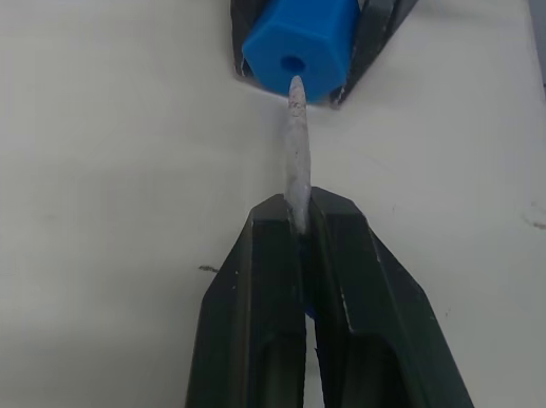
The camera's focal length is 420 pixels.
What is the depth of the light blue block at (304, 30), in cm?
12.1
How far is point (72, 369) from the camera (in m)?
0.096
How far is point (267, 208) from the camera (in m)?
0.085
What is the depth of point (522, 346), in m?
0.105
